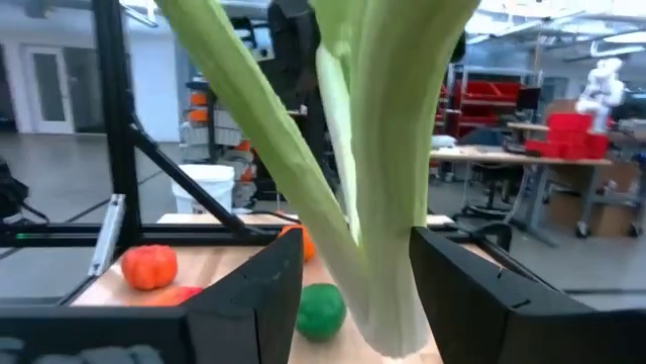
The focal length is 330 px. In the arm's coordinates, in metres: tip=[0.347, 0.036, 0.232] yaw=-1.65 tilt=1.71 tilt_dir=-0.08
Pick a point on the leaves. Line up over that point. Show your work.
Leaves: pixel (373, 142)
Where the gripper would land: (355, 239)
Gap right in the image ≈ 0.006 m
Gap up in the image ≈ 0.005 m
Image right, in the arm's axes = (cos(yaw), sin(yaw)) = (cos(-1.65), sin(-1.65)) = (-0.079, -0.997)
Image up, in the arm's axes = (-sin(yaw), cos(yaw)) = (0.997, -0.079)
Move = gap right × image right + gap up × image up = 0.006 × (-0.079, -0.997) + 0.005 × (0.997, -0.079) = (0.005, -0.006) m
New position = tip + move = (0.347, 0.036) + (0.005, -0.006) = (0.352, 0.030) m
Length of the move = √(0.005² + (-0.006)²) = 0.008 m
Lined up before the move (within 0.02 m)? 0.008 < 0.02, so yes
